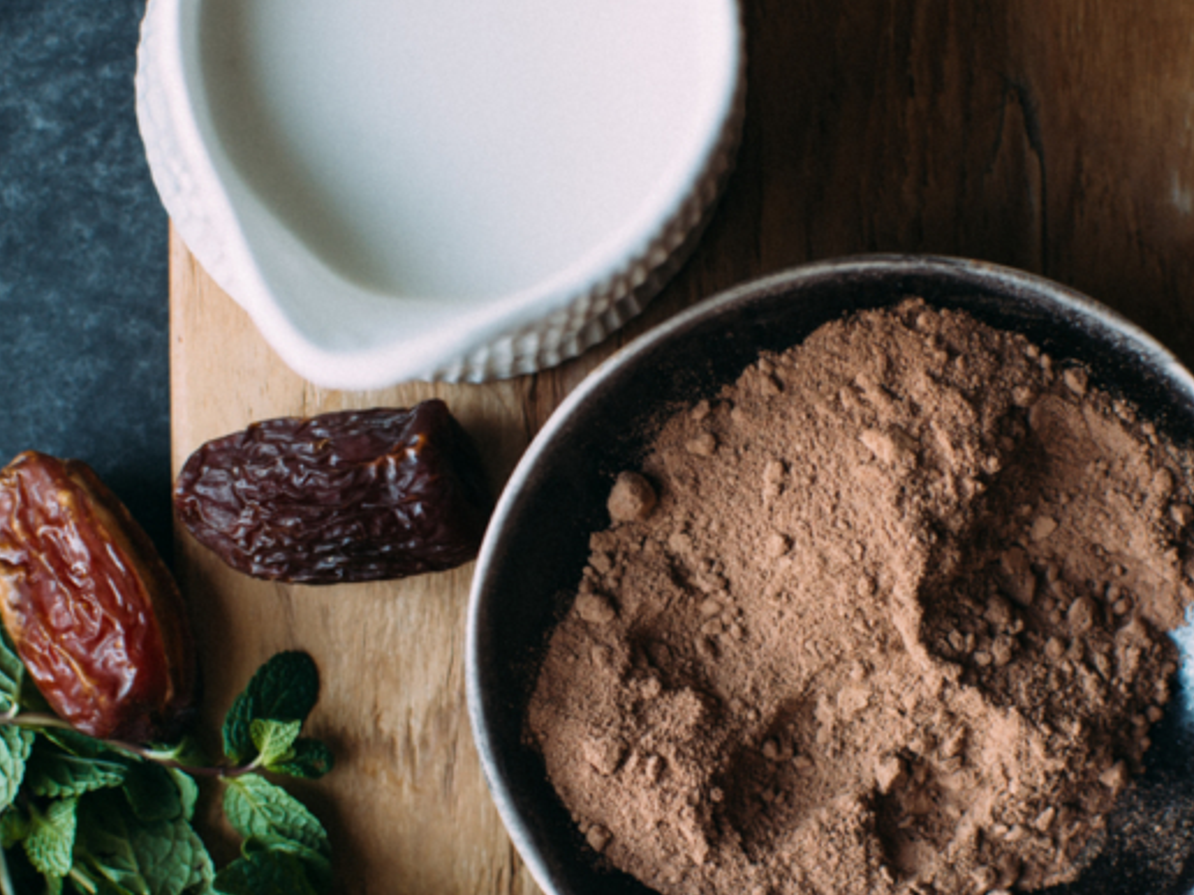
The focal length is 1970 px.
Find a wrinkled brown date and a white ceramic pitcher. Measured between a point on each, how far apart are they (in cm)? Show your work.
Wrinkled brown date: pixel (341, 496), depth ≈ 29.7 cm
White ceramic pitcher: pixel (452, 42), depth ≈ 27.6 cm
Difference across the image ≈ 6.6 cm
Depth difference = 29.7 - 27.6 = 2.1 cm
Distance = √(difference across the image² + depth difference²) = √(6.6² + 2.1²) = 6.9 cm
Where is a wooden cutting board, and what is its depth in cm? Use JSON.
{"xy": [885, 116], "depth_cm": 31.0}
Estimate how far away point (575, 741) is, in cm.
27.9
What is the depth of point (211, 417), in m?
0.314
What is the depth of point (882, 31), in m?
0.310
